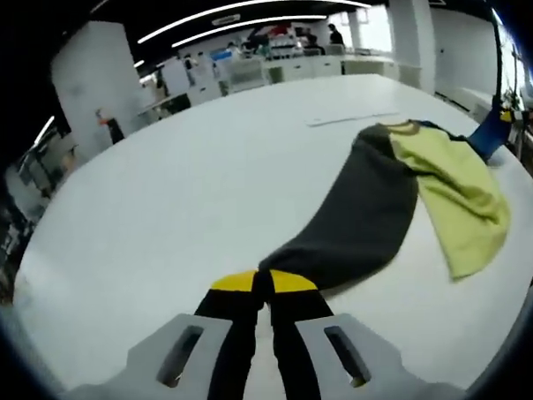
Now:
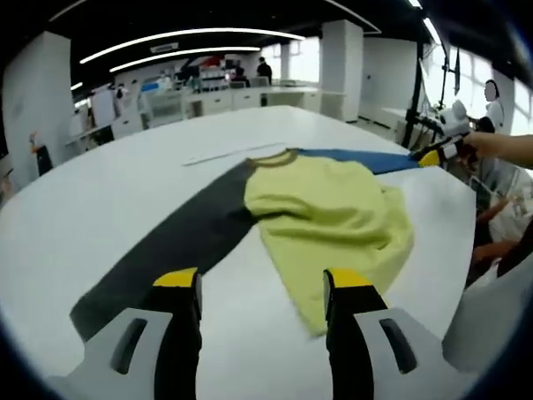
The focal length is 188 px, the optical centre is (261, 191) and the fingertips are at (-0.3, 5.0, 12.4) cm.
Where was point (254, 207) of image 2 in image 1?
[412, 166]
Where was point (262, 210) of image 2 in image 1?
[418, 170]
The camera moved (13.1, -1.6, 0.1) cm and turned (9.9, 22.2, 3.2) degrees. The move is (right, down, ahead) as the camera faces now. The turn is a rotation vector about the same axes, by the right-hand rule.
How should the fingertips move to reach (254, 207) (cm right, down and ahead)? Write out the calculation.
Same point in image 1: (412, 166)
Lens distortion: too large to triangulate
Depth: about 28.3 cm
Right of the camera = (x - centre x) * depth / focal length = (254 - 261) * 28.3 / 188 = -1.1 cm
Down from the camera = (y - centre y) * depth / focal length = (207 - 191) * 28.3 / 188 = 2.4 cm
Offset = (right, down, depth) - fingertips = (-1.1, 2.4, 28.3) - (-0.3, 5.0, 12.4) = (-0.8, -2.6, 15.9) cm
Is that point where the fingertips would close? no
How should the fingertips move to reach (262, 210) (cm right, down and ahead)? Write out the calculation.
Same point in image 1: (418, 170)
Lens distortion: too large to triangulate
Depth: about 27.2 cm
Right of the camera = (x - centre x) * depth / focal length = (262 - 261) * 27.2 / 188 = 0.1 cm
Down from the camera = (y - centre y) * depth / focal length = (210 - 191) * 27.2 / 188 = 2.7 cm
Offset = (right, down, depth) - fingertips = (0.1, 2.7, 27.2) - (-0.3, 5.0, 12.4) = (0.4, -2.3, 14.8) cm
Is that point where the fingertips would close? no
